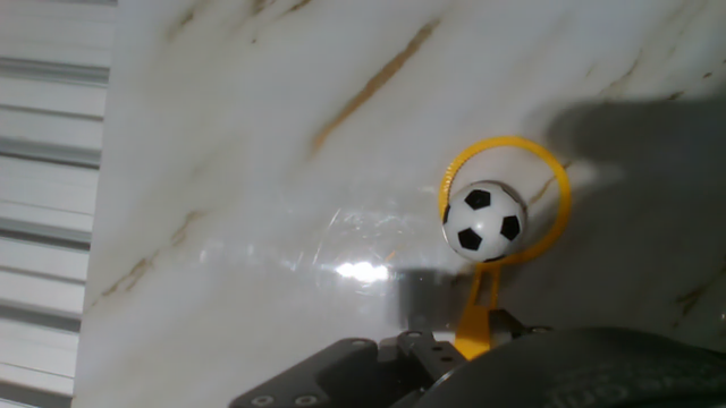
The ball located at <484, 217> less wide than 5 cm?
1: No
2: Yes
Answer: 2
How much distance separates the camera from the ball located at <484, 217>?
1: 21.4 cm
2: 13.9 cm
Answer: 1
